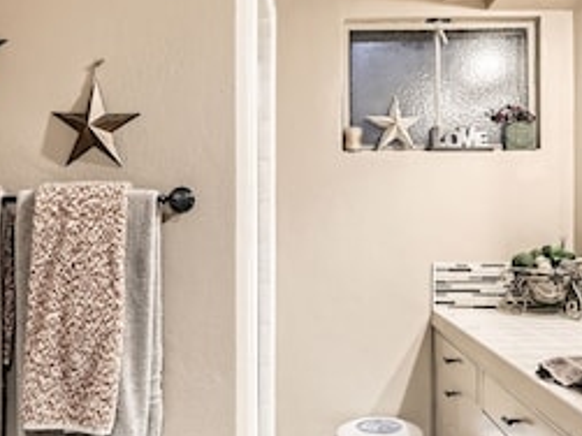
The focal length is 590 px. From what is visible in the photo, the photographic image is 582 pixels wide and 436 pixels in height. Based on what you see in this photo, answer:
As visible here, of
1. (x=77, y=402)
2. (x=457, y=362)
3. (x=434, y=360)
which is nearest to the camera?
(x=77, y=402)

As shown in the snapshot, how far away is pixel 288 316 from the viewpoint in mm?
2589

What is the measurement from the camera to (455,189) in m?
2.58

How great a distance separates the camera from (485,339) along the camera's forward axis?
1.87 m

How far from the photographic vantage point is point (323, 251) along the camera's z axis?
2.59m

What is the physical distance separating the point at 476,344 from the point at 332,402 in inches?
35.5

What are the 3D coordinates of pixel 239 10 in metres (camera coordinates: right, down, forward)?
(-0.11, -0.48, 1.40)

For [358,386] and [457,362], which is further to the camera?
[358,386]

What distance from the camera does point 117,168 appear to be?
4.43 ft

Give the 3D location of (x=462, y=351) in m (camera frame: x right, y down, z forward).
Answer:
(0.61, 0.48, 2.07)

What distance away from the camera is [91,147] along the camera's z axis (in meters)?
1.35

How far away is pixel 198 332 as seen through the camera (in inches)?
52.2

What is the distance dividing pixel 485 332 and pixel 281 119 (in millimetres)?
1237

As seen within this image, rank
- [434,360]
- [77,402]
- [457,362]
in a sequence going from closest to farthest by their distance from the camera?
[77,402], [457,362], [434,360]

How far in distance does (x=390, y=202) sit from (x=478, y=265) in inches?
18.6

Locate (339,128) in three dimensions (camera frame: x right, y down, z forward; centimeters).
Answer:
(22, -38, 260)

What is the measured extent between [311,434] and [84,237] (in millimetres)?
1676

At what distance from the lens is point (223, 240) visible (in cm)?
133

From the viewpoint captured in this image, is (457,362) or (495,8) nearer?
(457,362)

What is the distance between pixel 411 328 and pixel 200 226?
1.50m

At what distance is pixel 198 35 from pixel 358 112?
55.3 inches

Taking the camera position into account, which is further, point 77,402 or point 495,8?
point 495,8

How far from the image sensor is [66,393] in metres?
1.23
